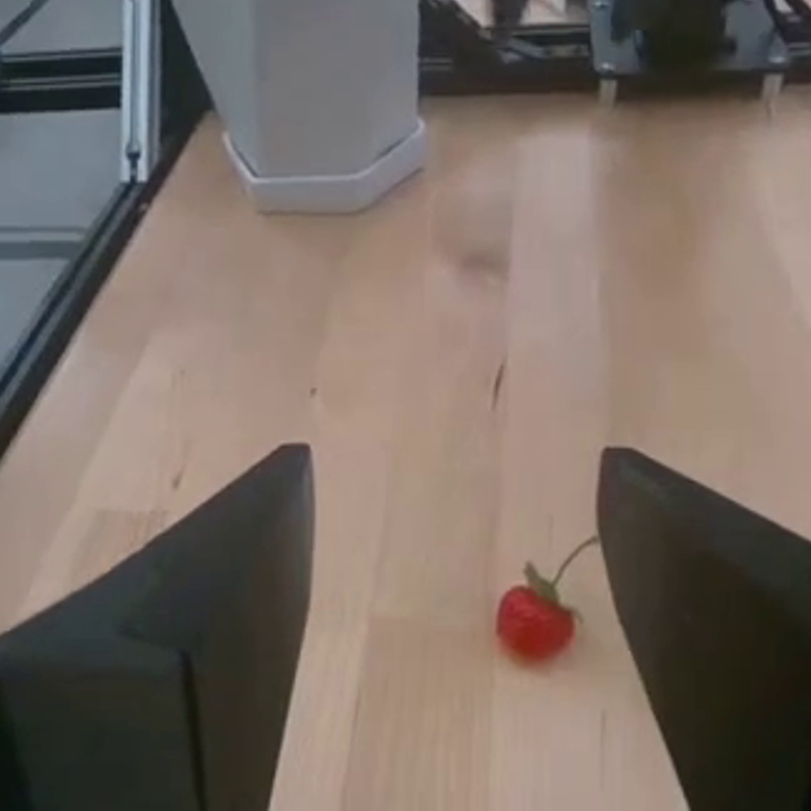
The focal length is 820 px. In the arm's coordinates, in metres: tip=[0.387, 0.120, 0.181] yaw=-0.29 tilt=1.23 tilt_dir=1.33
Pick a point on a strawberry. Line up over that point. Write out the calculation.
Strawberry: pixel (531, 612)
Going straight down, the gripper lands: below the picture
Gap right in the picture ≈ 0.017 m
Gap up in the picture ≈ 0.086 m
Picture right, in the arm's axes = (cos(yaw), sin(yaw)) = (cos(-0.29), sin(-0.29)) = (0.958, -0.286)
Picture up, in the arm's axes = (-sin(yaw), cos(yaw)) = (0.286, 0.958)
Move = gap right × picture right + gap up × picture up = 0.017 × (0.958, -0.286) + 0.086 × (0.286, 0.958) = (0.041, 0.078) m
Target = tip + move = (0.387, 0.120) + (0.041, 0.078) = (0.428, 0.198) m
Length of the move = √(0.041² + 0.078²) = 0.088 m
Lined up before the move (within 0.02 m)? 0.088 ≥ 0.02, so no
